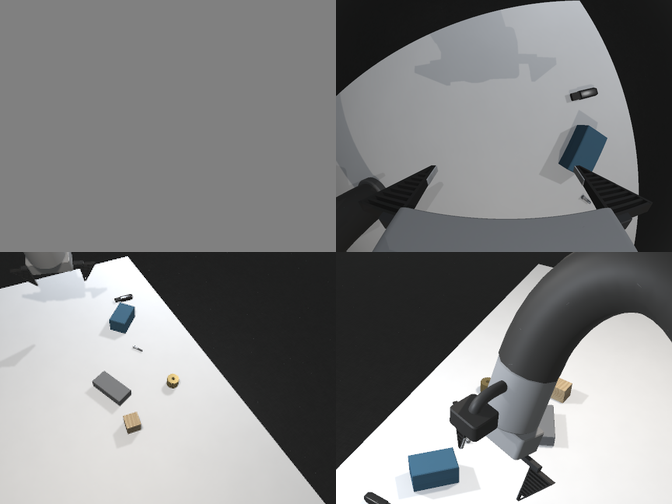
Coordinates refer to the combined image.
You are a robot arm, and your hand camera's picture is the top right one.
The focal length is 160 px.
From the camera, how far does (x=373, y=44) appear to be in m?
0.796

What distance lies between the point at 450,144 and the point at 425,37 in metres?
0.200

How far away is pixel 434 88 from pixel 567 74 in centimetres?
22.5

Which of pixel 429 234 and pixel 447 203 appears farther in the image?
pixel 447 203

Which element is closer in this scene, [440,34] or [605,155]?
[440,34]

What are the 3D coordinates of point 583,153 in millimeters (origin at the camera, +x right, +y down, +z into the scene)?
(118, 42, 215)

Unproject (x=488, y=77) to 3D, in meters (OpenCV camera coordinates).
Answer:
(-0.025, -0.077, 0.244)

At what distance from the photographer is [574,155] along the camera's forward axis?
0.215 m

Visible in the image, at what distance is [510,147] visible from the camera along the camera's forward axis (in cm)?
24.9

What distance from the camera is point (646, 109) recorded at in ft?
3.023

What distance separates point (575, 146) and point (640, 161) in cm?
122.8

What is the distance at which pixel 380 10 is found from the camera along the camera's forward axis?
78.6 cm

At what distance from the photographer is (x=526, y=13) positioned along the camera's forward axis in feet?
0.805

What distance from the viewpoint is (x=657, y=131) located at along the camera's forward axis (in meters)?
0.936

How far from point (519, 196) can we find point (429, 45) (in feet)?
1.001

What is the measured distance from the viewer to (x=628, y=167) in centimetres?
26.4
